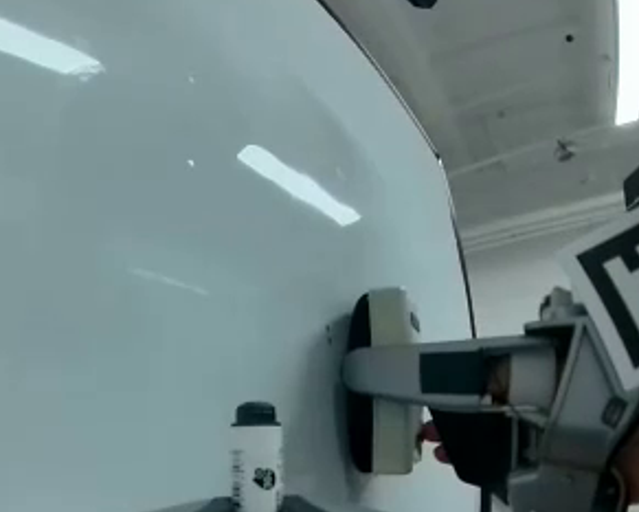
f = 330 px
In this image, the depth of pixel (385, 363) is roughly 16.2 cm.
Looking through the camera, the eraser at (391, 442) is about 16.1 cm away.
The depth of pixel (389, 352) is 16.4 cm.
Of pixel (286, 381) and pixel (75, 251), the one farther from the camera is pixel (286, 381).
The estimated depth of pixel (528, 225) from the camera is 329.9 cm.
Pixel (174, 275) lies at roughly 12.9 cm from the camera.
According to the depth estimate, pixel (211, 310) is 14.0 cm from the camera.
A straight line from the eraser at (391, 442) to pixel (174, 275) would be 14.0 cm long.
